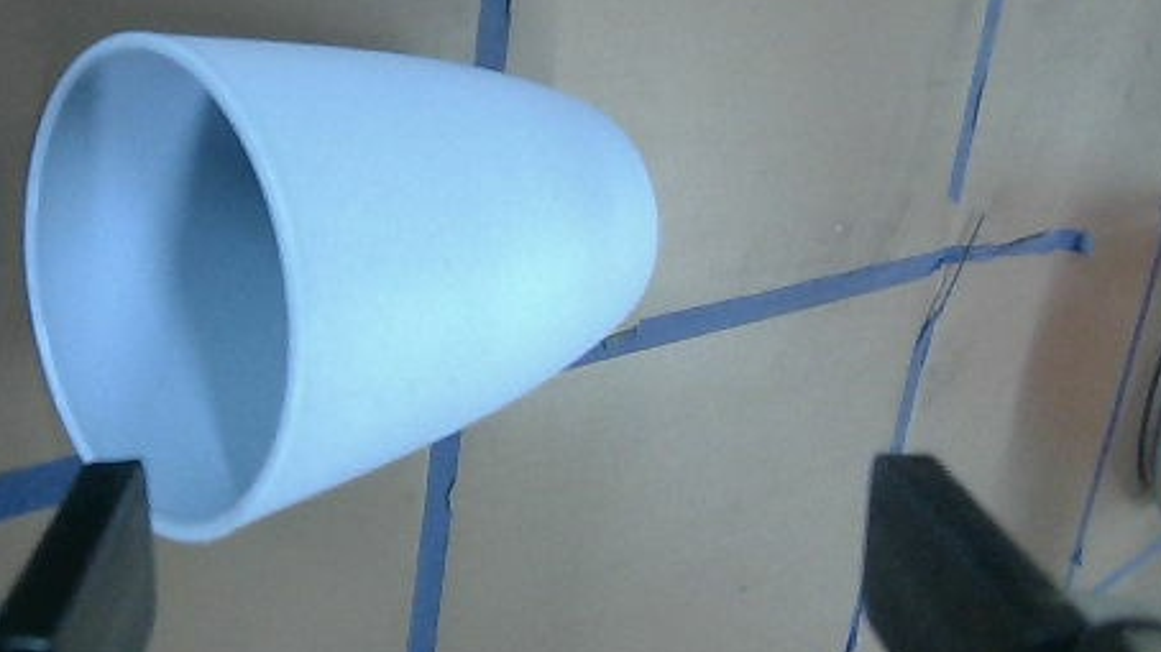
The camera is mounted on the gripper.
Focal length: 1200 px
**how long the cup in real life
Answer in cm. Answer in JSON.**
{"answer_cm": 11.5}

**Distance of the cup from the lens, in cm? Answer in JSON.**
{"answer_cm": 16.7}

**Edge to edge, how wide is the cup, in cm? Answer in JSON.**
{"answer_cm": 7.3}

